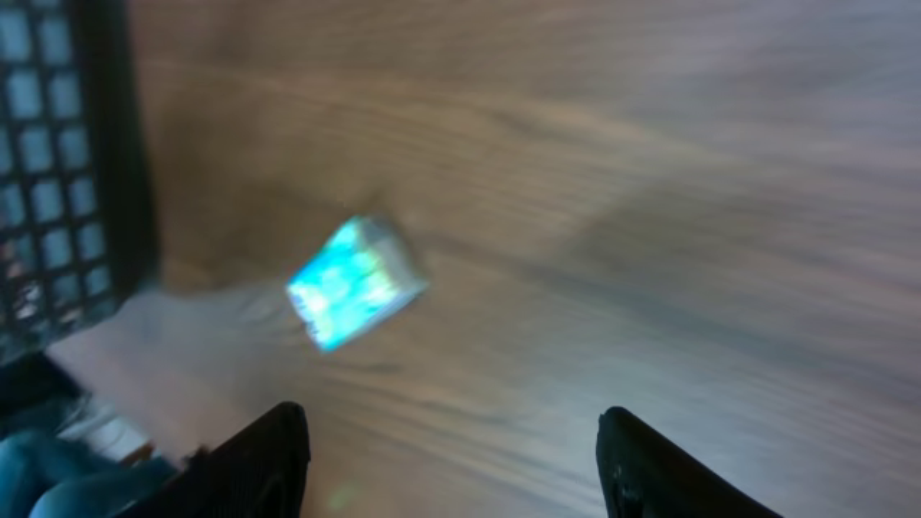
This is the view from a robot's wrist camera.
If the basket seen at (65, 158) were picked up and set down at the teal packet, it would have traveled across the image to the right.
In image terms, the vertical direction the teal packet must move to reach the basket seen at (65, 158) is up.
